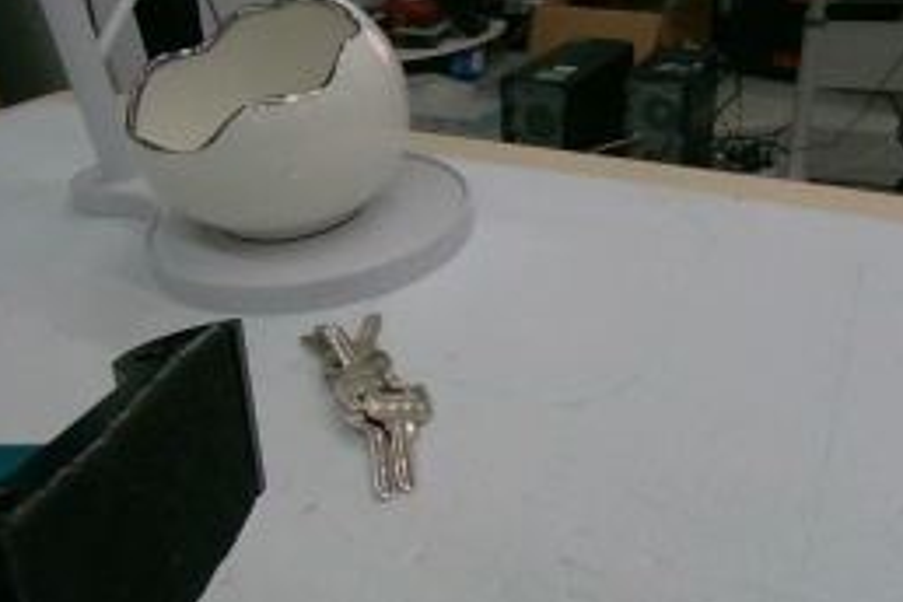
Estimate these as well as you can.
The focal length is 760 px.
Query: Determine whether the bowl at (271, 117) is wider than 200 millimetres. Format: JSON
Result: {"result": false}
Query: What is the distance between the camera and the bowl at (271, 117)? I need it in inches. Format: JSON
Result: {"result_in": 12.5}
